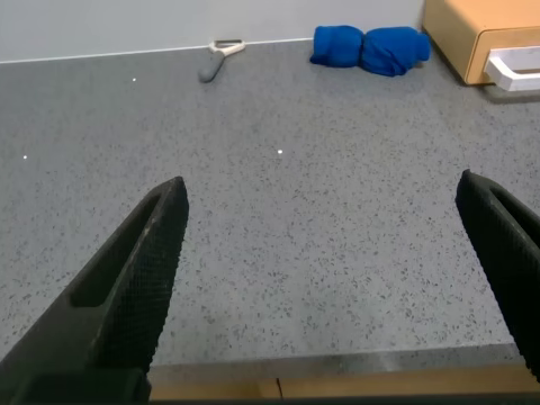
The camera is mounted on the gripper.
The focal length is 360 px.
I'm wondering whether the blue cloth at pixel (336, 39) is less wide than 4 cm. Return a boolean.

False

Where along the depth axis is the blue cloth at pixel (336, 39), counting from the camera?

~53.6 cm

